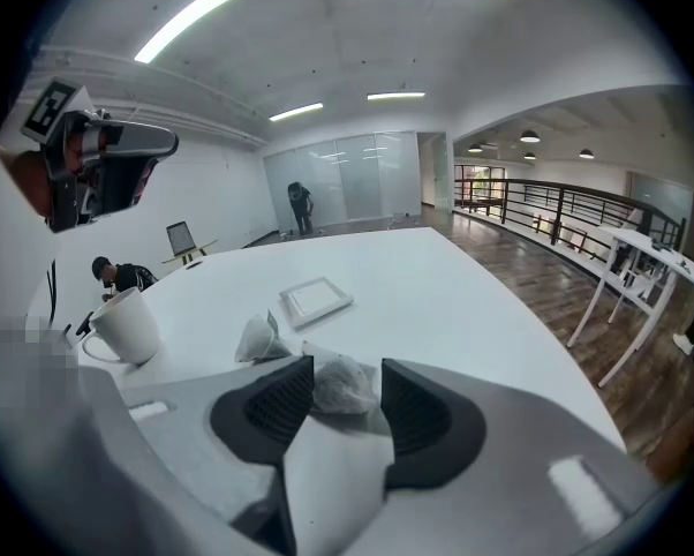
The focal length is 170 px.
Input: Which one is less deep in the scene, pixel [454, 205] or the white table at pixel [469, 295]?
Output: The closer one is the white table at pixel [469, 295].
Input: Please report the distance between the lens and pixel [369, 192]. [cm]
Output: Pixel [369, 192] sits about 421.0 cm away.
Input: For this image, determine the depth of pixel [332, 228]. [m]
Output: It's 4.161 m away.
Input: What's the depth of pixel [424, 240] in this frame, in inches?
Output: Estimated at 14.6 in.
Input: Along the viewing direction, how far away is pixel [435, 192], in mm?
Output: About 4595 mm from the camera.
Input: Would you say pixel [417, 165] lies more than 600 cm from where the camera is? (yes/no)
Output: no
